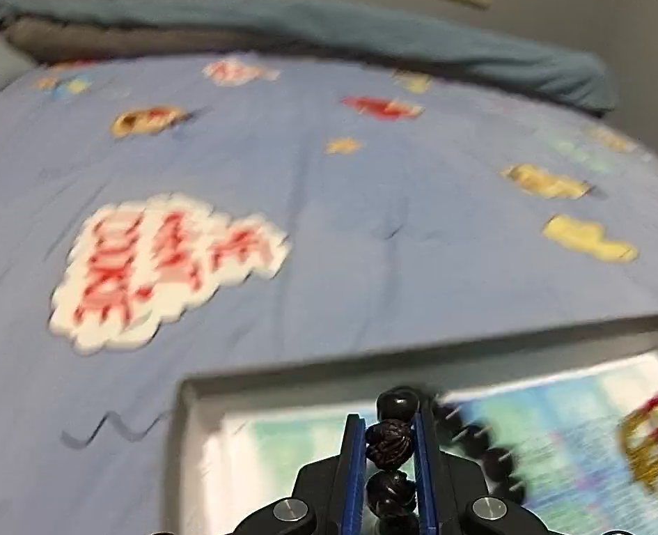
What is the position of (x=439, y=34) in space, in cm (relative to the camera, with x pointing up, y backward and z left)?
(61.5, -97.3, -26.1)

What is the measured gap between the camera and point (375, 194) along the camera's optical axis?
0.37 meters

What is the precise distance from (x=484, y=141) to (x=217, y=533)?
0.59 meters

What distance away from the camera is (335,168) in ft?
1.35

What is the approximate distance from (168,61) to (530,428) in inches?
35.03

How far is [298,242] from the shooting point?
293mm

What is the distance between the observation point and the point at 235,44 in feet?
2.88

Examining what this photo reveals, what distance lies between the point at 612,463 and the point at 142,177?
0.40 meters

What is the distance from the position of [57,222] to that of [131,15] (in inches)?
31.82

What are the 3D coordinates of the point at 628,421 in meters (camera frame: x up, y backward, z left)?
(-0.081, -0.180, -0.161)

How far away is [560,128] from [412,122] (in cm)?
41.0

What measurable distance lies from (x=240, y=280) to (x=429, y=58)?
3.045 ft

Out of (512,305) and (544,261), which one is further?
(544,261)

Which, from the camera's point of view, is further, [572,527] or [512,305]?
[512,305]

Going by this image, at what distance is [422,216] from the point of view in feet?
1.13

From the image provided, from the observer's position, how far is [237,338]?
8.46 inches

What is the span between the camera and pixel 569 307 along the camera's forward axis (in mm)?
265

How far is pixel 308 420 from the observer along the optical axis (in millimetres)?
174

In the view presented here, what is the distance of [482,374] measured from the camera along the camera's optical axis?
192 millimetres

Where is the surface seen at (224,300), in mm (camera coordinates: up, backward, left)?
(-17, -237, 59)

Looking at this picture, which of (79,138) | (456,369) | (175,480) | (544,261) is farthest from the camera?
(79,138)

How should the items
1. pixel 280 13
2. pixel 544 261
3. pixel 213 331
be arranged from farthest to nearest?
pixel 280 13 → pixel 544 261 → pixel 213 331
